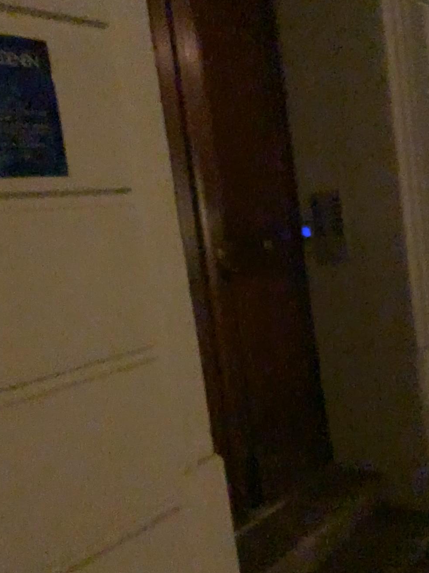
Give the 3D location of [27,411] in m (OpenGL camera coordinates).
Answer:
(-0.37, -0.25, -1.42)

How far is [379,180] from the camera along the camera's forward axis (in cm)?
306

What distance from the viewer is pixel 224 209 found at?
2984 millimetres

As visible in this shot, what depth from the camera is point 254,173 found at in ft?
10.4

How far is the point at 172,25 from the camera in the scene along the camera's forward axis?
2.77 meters

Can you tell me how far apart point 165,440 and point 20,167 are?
749 mm

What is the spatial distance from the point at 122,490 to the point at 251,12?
239 centimetres

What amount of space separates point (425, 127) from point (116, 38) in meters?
1.94

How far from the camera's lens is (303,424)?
3.33 metres

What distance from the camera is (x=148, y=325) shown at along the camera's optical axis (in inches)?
69.0

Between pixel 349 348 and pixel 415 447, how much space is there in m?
0.52

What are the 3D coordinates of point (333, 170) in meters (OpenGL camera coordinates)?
(0.53, 0.52, -3.16)

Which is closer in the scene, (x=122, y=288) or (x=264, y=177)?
(x=122, y=288)

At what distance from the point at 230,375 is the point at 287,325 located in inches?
18.9

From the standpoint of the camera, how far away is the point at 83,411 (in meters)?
1.53

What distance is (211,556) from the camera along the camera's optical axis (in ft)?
6.28

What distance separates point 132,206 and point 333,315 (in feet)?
5.72

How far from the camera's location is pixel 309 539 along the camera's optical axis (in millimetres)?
2710

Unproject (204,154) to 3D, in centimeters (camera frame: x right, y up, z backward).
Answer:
(-4, 54, -288)
